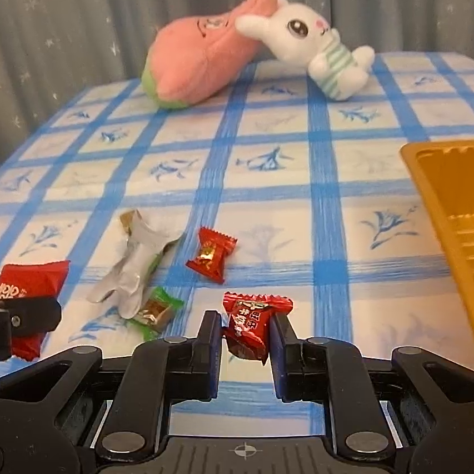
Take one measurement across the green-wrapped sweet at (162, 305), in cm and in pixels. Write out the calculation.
Real size: about 3.1 cm
Edges: (148, 328), (170, 294)
Size in pixels = sqrt((170 - 148)^2 + (328 - 294)^2) = 40 px
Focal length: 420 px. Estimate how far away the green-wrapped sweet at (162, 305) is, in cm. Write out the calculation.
Depth = focal length * real size / size in pixels = 420 * 3.1 / 40 = 32.5 cm
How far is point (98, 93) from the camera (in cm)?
75.7
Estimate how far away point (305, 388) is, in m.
0.091
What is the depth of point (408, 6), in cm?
68.3
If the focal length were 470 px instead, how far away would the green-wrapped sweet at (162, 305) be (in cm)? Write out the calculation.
Depth = focal length * real size / size in pixels = 470 * 3.1 / 40 = 36.4 cm
